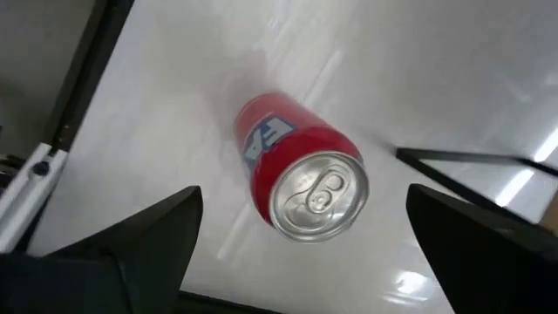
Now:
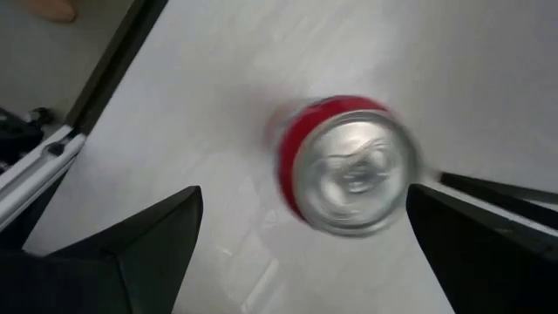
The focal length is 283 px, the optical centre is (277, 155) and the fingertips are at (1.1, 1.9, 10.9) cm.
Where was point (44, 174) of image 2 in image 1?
[37, 196]
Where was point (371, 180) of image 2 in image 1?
[330, 199]
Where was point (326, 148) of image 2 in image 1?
[289, 189]
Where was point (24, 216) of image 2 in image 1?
[24, 231]
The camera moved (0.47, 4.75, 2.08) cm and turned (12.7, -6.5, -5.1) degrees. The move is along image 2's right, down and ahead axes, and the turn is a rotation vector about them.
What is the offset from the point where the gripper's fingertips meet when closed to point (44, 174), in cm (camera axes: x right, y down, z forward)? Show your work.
Same point in image 1: (37, 196)
Lens distortion: small
Corrected for the turn = (37, 196) rotated by (-12.7, 6.5, 5.1) degrees = (73, 237)
Parallax in y = 237 - 174 = 63 px
Pixels from centre = 237 - 155 = 82 px
Depth = (focal length * move down - pixels from centre * move ahead) / parallax = (283 * 4.75 - 82 * 2.08) / 63 = (1344.25 - 170.56) / 63 = 1173.69 / 63 = 18.6 cm
Right of the camera: about -15.6 cm
Down from the camera: about 1.3 cm
Offset = (right, down, depth) - fingertips = (-15.6, 1.3, 18.6) - (1.1, 1.9, 10.9) = (-16.7, -0.6, 7.7) cm
Between the fingers? no
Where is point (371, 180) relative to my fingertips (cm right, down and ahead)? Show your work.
Same point in image 1: (330, 199)
Lens distortion: small
Corrected for the turn = (330, 199) rotated by (-12.7, 6.5, 5.1) degrees = (361, 276)
Parallax in y = 276 - 180 = 96 px
Pixels from centre = 276 - 155 = 121 px
Depth = (focal length * move down - pixels from centre * move ahead) / parallax = (283 * 4.75 - 121 * 2.08) / 96 = (1344.25 - 251.68) / 96 = 1092.57 / 96 = 11.4 cm
Right of the camera = (x - centre x) * depth / focal length = (371 - 277) * 11.4 / 283 = 3.8 cm
Down from the camera = (y - centre y) * depth / focal length = (180 - 155) * 11.4 / 283 = 1.0 cm
Offset = (right, down, depth) - fingertips = (3.8, 1.0, 11.4) - (1.1, 1.9, 10.9) = (2.7, -0.9, 0.5) cm
Between the fingers? maybe
